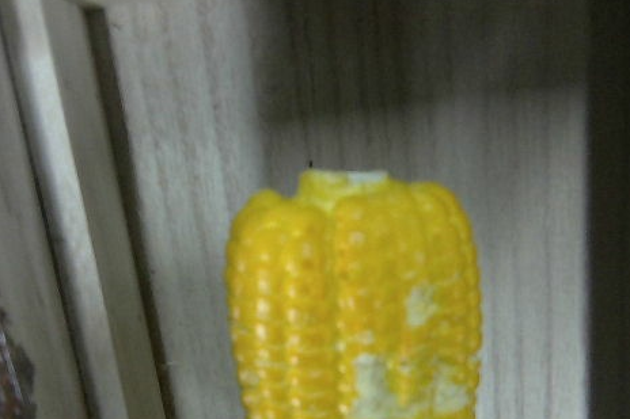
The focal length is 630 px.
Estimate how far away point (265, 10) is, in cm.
16.7
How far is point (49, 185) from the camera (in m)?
0.137
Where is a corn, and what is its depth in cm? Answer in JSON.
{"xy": [352, 274], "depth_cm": 10.4}
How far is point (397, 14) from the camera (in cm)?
17.0
